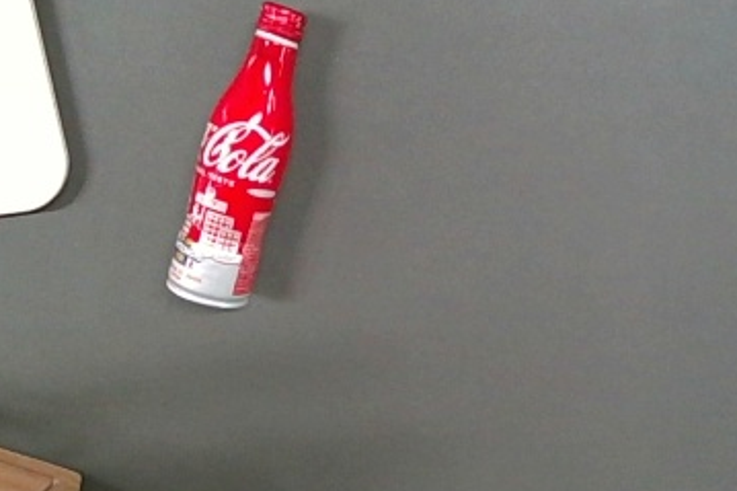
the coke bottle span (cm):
18
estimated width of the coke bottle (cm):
5
